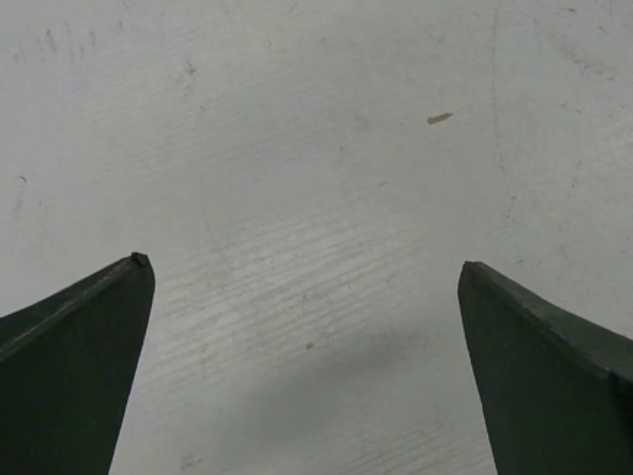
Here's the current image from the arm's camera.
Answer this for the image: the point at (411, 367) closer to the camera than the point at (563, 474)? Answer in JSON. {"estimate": false}
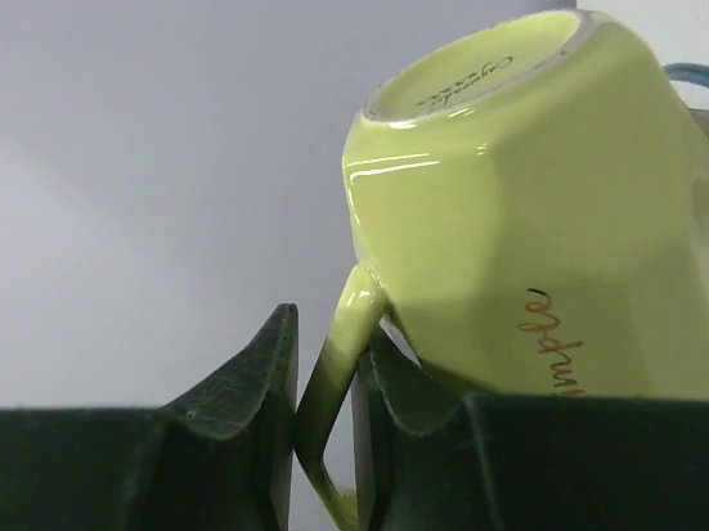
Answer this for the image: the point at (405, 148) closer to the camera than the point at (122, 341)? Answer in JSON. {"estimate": true}
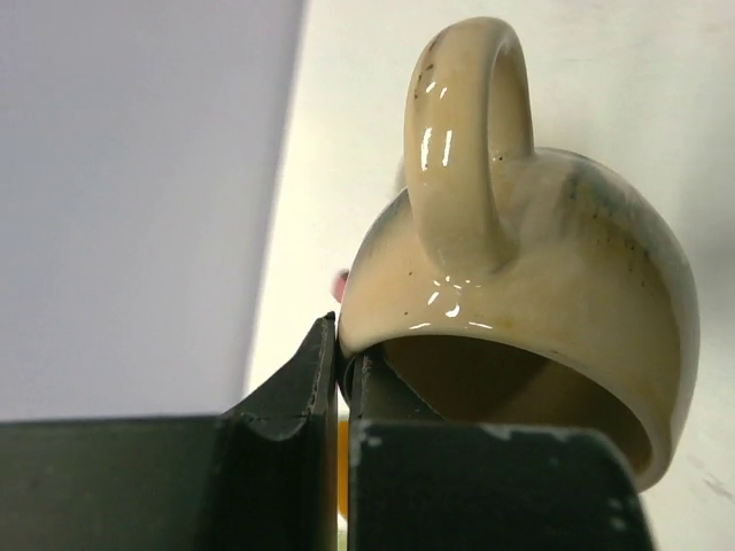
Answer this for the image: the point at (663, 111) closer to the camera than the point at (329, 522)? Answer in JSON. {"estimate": false}
